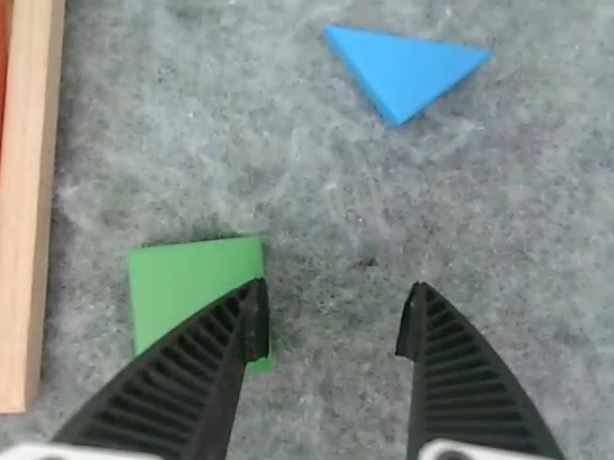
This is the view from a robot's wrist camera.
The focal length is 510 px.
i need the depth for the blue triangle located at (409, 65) ~5.6in
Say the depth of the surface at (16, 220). ~5.3in
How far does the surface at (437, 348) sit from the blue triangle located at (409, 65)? ~3.1in
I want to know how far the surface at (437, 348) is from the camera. ~4.1in
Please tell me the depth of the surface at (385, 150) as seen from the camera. ~5.9in
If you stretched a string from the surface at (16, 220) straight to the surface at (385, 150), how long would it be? ~4.1in
